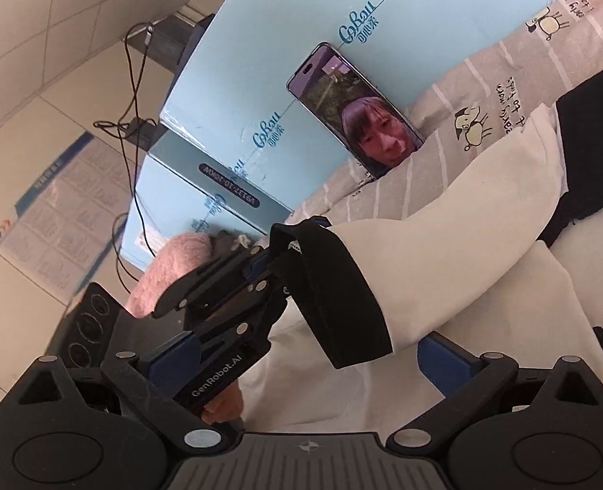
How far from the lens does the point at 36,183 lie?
6.465 ft

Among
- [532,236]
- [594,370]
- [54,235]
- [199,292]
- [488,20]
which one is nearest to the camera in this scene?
[594,370]

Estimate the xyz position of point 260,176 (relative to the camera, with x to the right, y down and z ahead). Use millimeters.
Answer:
(-56, -92, 473)

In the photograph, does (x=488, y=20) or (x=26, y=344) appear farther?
(x=26, y=344)

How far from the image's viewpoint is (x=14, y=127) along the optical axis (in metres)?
1.961

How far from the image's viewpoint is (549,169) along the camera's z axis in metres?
0.151

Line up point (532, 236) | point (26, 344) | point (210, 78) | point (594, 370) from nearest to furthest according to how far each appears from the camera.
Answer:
point (594, 370) → point (532, 236) → point (210, 78) → point (26, 344)

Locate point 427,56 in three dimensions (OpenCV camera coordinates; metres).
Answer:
(0.134, -0.203, 0.326)

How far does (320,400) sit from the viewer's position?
0.238 m

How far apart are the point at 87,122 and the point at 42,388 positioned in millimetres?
3009

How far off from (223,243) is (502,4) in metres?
0.520

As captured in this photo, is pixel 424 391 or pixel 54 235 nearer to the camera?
pixel 424 391

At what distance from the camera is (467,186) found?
0.177 metres

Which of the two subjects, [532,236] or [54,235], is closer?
[532,236]

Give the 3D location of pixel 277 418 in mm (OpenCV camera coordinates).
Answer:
(-20, 143, 270)

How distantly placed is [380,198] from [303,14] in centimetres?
21.6

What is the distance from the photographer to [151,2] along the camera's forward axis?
283.5 centimetres

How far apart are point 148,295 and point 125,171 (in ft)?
7.280

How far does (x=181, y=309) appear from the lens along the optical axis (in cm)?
22.9

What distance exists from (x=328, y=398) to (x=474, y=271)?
0.452 ft

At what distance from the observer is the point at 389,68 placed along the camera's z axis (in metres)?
0.346

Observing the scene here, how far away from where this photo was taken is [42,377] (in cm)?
6.6

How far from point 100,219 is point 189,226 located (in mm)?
1950
